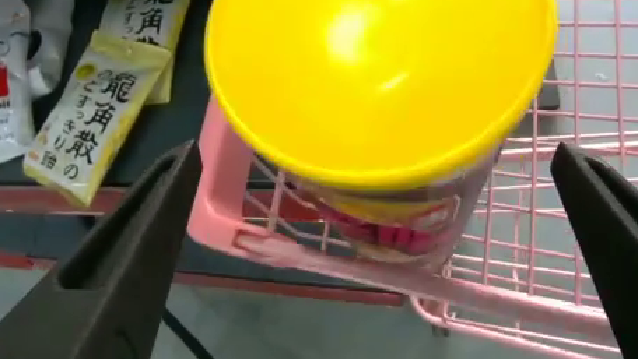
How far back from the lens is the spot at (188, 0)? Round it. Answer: Depth: 54 centimetres.
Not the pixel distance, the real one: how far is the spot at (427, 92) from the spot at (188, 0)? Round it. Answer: It comes to 53 centimetres.
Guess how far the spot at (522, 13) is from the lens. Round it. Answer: It's 8 centimetres away.
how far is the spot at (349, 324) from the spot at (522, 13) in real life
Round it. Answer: roughly 84 centimetres
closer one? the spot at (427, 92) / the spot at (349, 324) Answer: The spot at (427, 92) is closer to the camera.
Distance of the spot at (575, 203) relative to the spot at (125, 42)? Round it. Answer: The distance is about 54 centimetres.
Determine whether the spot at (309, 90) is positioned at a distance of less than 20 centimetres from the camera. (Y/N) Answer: Y
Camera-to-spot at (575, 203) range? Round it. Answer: Estimated at 11 centimetres.
